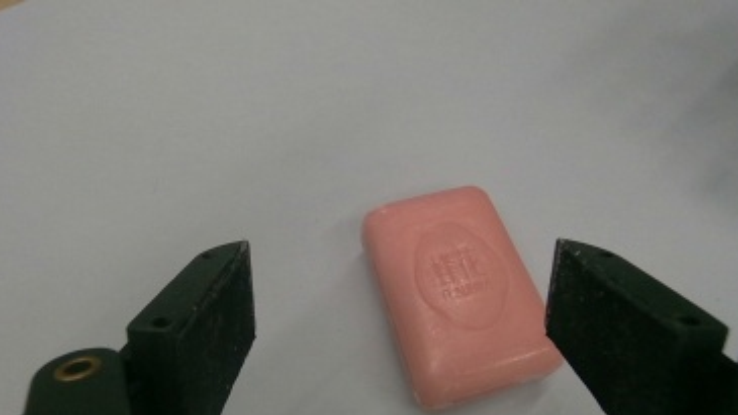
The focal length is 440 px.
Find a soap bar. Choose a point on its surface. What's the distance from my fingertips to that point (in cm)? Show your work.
Where the fingertips would meet: pixel (393, 272), depth ≈ 11.4 cm
Soap bar: pixel (464, 302), depth ≈ 15.0 cm
Ahead = object depth − fingertip depth = 15.0 − 11.4 = 3.6 cm
Right of the fingertips ≈ 2.7 cm
Down from the fingertips ≈ 1.3 cm
Distance = √(ahead² + right² + down²) = √(3.6² + 2.7² + 1.3²) = 4.7 cm
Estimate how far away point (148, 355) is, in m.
0.066
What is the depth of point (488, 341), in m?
0.144
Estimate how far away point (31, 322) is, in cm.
17.6
